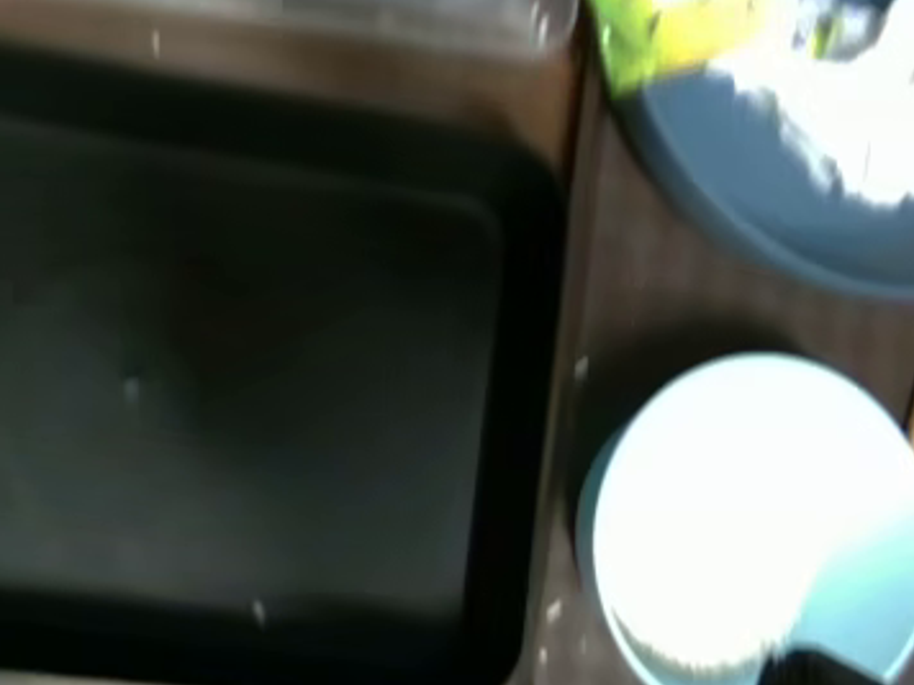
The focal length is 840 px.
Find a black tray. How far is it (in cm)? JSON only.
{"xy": [83, 370], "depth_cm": 28.5}
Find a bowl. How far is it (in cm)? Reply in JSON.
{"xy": [761, 447], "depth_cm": 31.2}
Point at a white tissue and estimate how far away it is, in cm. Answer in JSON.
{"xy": [905, 114], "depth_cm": 31.0}
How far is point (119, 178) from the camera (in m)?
0.292
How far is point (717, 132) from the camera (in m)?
0.325
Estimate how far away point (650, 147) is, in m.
0.292
